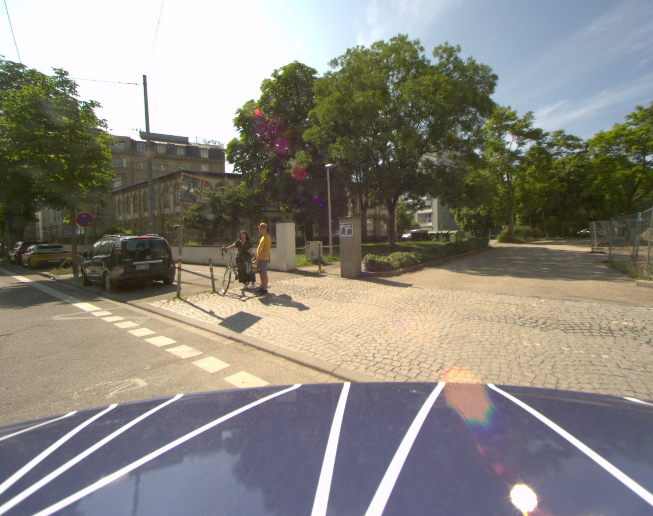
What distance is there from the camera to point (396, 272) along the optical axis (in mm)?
9305

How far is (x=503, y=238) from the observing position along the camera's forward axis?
28741 millimetres

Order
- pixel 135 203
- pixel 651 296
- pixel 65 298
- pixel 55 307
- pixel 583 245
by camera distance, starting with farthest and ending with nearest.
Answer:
pixel 135 203, pixel 583 245, pixel 65 298, pixel 55 307, pixel 651 296

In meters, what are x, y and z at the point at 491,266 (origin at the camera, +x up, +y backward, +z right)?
(-0.37, -11.36, 7.03)

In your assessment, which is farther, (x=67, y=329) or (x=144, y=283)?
(x=144, y=283)

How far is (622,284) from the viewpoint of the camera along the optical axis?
695 centimetres

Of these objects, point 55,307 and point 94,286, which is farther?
point 94,286

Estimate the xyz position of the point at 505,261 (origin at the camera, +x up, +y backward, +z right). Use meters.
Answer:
(-0.16, -13.18, 8.94)

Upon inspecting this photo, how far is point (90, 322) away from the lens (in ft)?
20.7

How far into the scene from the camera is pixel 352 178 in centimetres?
1400

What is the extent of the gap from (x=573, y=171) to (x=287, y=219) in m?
35.1

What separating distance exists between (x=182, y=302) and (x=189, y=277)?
451cm

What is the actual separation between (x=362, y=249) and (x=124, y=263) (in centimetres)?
686

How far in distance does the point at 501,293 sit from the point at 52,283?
54.7ft

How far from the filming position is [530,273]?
9.30 m

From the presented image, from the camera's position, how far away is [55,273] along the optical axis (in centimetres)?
1618

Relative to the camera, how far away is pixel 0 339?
533cm

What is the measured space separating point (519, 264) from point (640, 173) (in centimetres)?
1957

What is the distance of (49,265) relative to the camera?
56.2 ft

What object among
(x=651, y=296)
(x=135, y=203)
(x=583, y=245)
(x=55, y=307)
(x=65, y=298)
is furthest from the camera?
(x=135, y=203)

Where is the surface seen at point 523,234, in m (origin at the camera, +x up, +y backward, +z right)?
(2.83, -31.57, 23.68)

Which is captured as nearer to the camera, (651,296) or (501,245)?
(651,296)

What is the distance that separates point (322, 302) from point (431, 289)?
10.0ft
